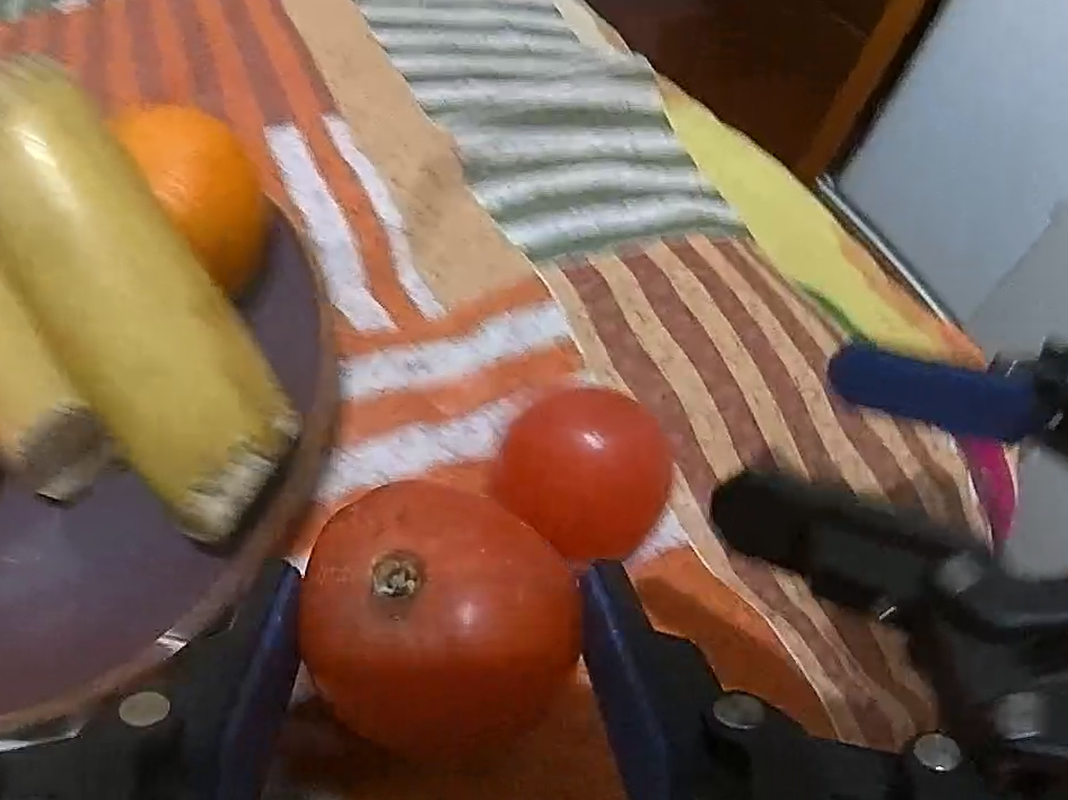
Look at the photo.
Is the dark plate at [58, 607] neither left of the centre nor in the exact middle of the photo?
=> No
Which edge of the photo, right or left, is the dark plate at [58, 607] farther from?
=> Right
